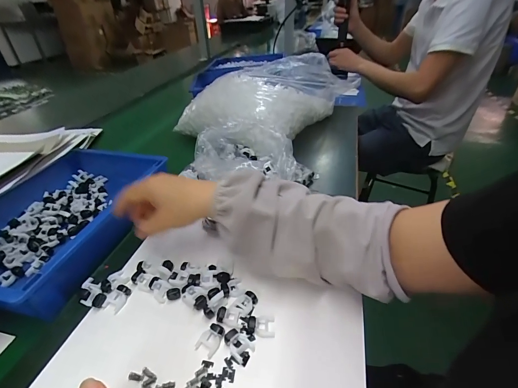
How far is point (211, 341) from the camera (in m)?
0.299
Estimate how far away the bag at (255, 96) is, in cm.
73.0
